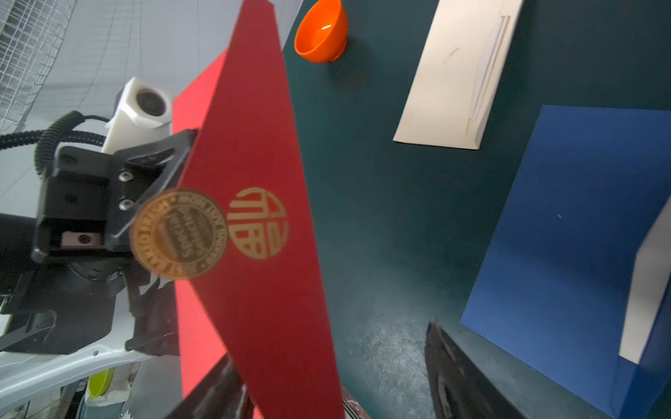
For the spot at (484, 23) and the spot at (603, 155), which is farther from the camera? The spot at (484, 23), it's more distant.
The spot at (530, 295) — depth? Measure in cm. The camera is 21.3 cm from the spot at (530, 295).
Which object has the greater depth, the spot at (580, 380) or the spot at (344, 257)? The spot at (344, 257) is the more distant one.
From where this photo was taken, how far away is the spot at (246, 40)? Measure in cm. 9.3 cm.
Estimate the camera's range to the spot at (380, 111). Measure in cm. Roughly 36.9 cm from the viewpoint.
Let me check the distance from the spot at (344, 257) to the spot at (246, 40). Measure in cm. roughly 28.2 cm
